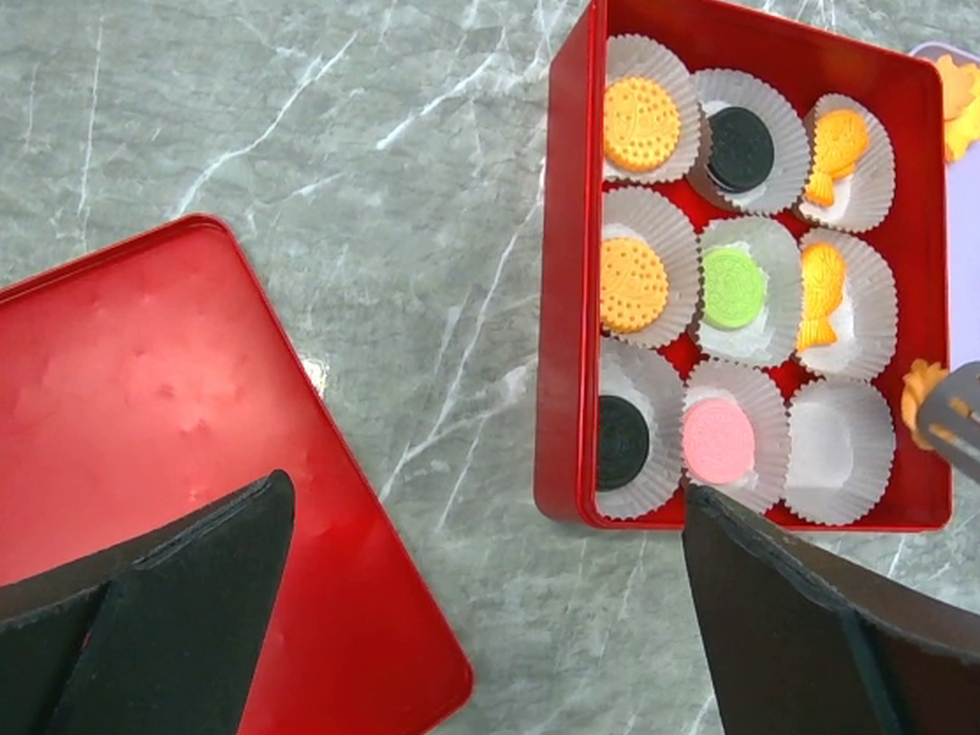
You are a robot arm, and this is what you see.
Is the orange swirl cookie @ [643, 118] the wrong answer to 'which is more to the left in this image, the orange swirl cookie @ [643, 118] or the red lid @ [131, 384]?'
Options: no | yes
yes

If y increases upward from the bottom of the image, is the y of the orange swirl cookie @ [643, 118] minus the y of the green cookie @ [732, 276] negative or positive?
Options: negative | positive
positive

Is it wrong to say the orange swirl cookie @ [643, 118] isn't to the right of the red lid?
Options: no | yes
yes

